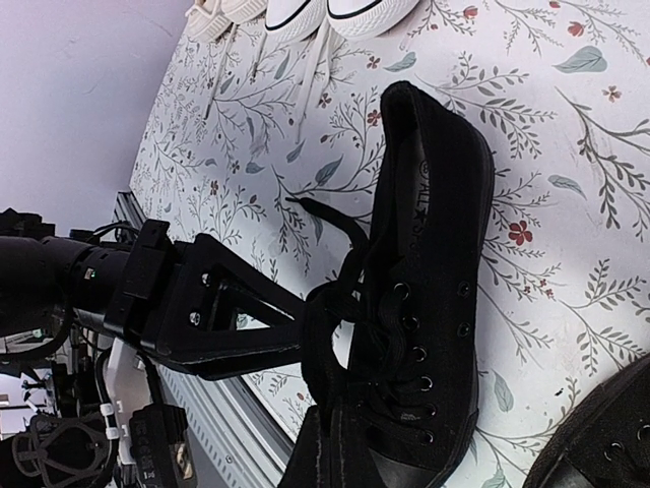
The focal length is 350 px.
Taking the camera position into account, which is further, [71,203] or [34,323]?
[71,203]

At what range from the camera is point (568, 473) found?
110mm

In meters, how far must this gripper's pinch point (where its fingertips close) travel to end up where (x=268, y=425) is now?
0.255

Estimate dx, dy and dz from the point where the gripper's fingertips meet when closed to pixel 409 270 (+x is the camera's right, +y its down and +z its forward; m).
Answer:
(0.038, -0.039, 0.066)

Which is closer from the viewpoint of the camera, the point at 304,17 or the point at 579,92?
the point at 579,92

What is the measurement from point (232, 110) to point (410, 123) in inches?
11.13

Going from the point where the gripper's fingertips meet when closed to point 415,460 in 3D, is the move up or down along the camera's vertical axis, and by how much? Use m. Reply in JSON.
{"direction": "down", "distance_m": 0.067}

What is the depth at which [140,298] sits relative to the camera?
148 mm

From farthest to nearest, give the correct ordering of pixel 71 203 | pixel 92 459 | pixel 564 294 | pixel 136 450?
1. pixel 92 459
2. pixel 71 203
3. pixel 564 294
4. pixel 136 450

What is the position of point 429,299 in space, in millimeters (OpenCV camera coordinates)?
(48, 27, 157)

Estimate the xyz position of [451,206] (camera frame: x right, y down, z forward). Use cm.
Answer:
(5.8, -1.6, 15.3)

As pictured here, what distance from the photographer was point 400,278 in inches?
6.38

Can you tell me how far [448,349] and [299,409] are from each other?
0.175 m

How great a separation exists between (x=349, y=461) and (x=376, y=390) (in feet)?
0.409

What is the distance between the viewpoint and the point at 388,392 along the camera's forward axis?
173 mm

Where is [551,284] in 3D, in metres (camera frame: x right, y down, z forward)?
(0.123, 0.023, 0.161)

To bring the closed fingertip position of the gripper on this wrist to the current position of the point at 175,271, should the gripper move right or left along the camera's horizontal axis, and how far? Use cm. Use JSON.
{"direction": "left", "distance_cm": 7.7}

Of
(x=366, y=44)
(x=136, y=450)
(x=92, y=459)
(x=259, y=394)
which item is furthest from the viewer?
(x=92, y=459)

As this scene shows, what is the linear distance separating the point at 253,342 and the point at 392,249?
85mm

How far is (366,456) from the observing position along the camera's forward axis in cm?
6.6

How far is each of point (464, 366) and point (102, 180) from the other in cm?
77.5

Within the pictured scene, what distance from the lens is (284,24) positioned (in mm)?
270

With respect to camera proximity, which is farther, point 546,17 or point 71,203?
point 71,203

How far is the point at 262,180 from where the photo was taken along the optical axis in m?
0.329

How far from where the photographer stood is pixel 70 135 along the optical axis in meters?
0.551

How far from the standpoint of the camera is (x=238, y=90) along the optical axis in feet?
1.232

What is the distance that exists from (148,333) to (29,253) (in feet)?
0.283
